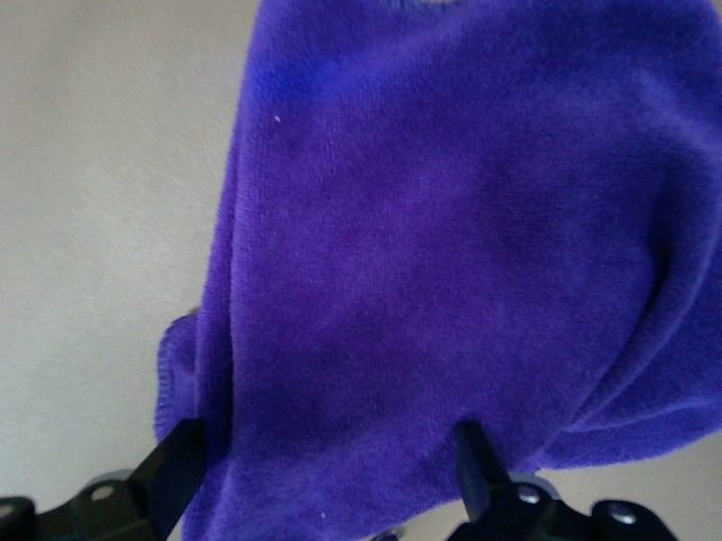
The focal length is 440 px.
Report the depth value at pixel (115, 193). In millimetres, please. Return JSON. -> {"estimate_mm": 142}
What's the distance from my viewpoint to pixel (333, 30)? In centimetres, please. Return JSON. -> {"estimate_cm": 11.9}
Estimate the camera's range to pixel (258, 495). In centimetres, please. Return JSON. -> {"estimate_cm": 14.4}
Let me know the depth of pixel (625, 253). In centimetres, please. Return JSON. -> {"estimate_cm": 13.6}
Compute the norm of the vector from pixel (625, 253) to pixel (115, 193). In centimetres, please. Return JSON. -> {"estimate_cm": 16.5}
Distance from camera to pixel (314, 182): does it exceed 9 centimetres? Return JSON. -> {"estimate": true}
